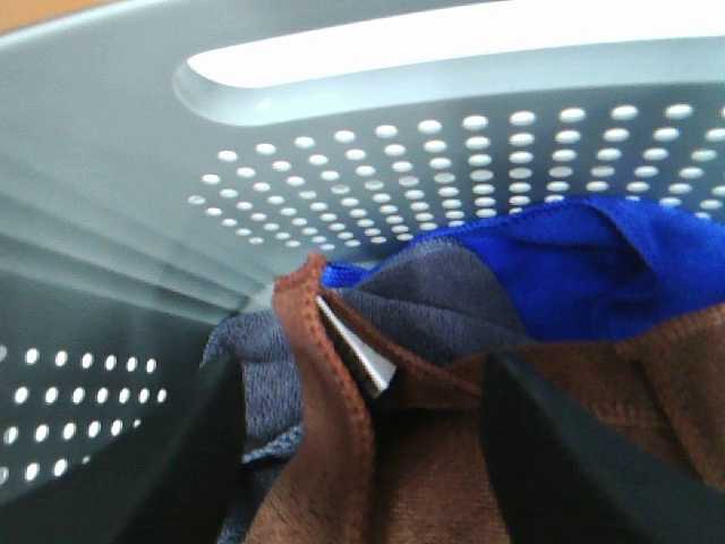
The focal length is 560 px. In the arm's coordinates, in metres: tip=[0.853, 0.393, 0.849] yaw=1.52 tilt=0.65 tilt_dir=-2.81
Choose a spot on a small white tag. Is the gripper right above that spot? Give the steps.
Small white tag: pixel (360, 355)
Spot straight below the gripper: (369, 393)
Offset right in the image ≈ -0.003 m
Offset up in the image ≈ 0.009 m
Image right, in the arm's axes = (cos(yaw), sin(yaw)) = (cos(1.52), sin(1.52)) = (0.051, 0.999)
Image up, in the arm's axes = (-sin(yaw), cos(yaw)) = (-0.999, 0.051)
Move = offset right · image right + offset up · image up = -0.003 · (0.051, 0.999) + 0.009 · (-0.999, 0.051) = (-0.009, -0.003) m
Target = tip + move = (0.853, 0.393) + (-0.009, -0.003) = (0.844, 0.390) m
Distance to move = √((-0.009)² + (-0.003)²) = 0.009 m
Lined up (within 0.02 m)? 0.009 < 0.02, so yes
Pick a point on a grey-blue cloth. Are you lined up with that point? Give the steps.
Grey-blue cloth: pixel (436, 299)
Spot straight below the gripper: (369, 393)
Offset right in the image ≈ 0.009 m
Offset up in the image ≈ 0.029 m
Image right, in the arm's axes = (cos(yaw), sin(yaw)) = (cos(1.52), sin(1.52)) = (0.051, 0.999)
Image up, in the arm's axes = (-sin(yaw), cos(yaw)) = (-0.999, 0.051)
Move = offset right · image right + offset up · image up = 0.009 · (0.051, 0.999) + 0.029 · (-0.999, 0.051) = (-0.029, 0.010) m
Target = tip + move = (0.853, 0.393) + (-0.029, 0.010) = (0.824, 0.403) m
Distance to move = √((-0.029)² + 0.010²) = 0.031 m
Lined up (within 0.02 m)? 0.031 ≥ 0.02, so no
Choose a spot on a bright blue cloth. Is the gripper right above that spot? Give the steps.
Bright blue cloth: pixel (589, 255)
Spot straight below the gripper: (369, 393)
Offset right in the image ≈ 0.057 m
Offset up in the image ≈ 0.042 m
Image right, in the arm's axes = (cos(yaw), sin(yaw)) = (cos(1.52), sin(1.52)) = (0.051, 0.999)
Image up, in the arm's axes = (-sin(yaw), cos(yaw)) = (-0.999, 0.051)
Move = offset right · image right + offset up · image up = 0.057 · (0.051, 0.999) + 0.042 · (-0.999, 0.051) = (-0.039, 0.059) m
Target = tip + move = (0.853, 0.393) + (-0.039, 0.059) = (0.814, 0.452) m
Distance to move = √((-0.039)² + 0.059²) = 0.071 m
Lined up (within 0.02 m)? 0.071 ≥ 0.02, so no
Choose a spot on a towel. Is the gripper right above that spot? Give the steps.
Towel: pixel (330, 455)
Spot straight below the gripper: (369, 393)
Offset right in the image ≈ -0.010 m
Offset up in the image ≈ -0.015 m
Image right, in the arm's axes = (cos(yaw), sin(yaw)) = (cos(1.52), sin(1.52)) = (0.051, 0.999)
Image up, in the arm's axes = (-sin(yaw), cos(yaw)) = (-0.999, 0.051)
Move = offset right · image right + offset up · image up = -0.010 · (0.051, 0.999) + (-0.015) · (-0.999, 0.051) = (0.014, -0.011) m
Target = tip + move = (0.853, 0.393) + (0.014, -0.011) = (0.867, 0.382) m
Distance to move = √(0.014² + (-0.011)²) = 0.018 m
Lined up (within 0.02 m)? 0.018 < 0.02, so yes
